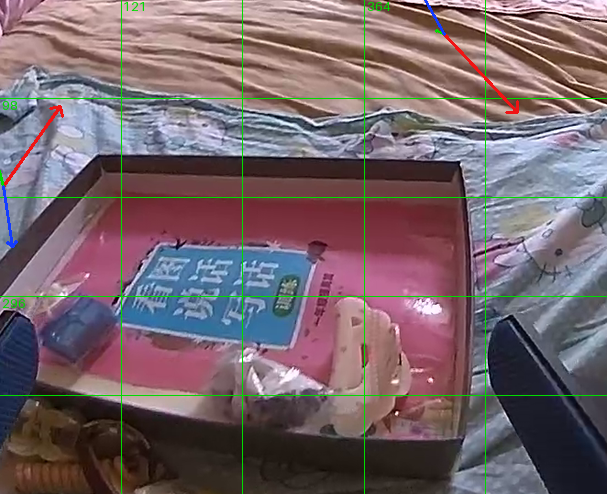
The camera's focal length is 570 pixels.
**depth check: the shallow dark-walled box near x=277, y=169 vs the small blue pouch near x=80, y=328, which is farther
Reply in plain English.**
Measured from the camera, the farther of the shallow dark-walled box near x=277, y=169 and the small blue pouch near x=80, y=328 is the shallow dark-walled box.

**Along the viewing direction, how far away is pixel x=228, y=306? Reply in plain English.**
The camera's distance to pixel x=228, y=306 comes out to 35.5 cm.

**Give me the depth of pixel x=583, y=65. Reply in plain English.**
From where the picture was taken, pixel x=583, y=65 is about 56.0 cm away.

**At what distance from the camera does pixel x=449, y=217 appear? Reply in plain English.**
Pixel x=449, y=217 sits 39.8 cm from the camera.

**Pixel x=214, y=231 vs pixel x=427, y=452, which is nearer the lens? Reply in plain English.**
From the camera's viewpoint, the closer of pixel x=214, y=231 and pixel x=427, y=452 is pixel x=427, y=452.

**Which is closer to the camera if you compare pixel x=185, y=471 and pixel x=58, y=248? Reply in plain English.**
Between pixel x=185, y=471 and pixel x=58, y=248, the lens is nearest to pixel x=185, y=471.

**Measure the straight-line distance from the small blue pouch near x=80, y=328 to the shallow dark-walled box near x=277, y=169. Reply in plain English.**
Taking depth into account, the small blue pouch near x=80, y=328 and the shallow dark-walled box near x=277, y=169 are 19.2 cm apart.

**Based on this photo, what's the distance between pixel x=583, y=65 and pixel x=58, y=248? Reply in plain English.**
The real-world distance between pixel x=583, y=65 and pixel x=58, y=248 is approximately 56.9 cm.

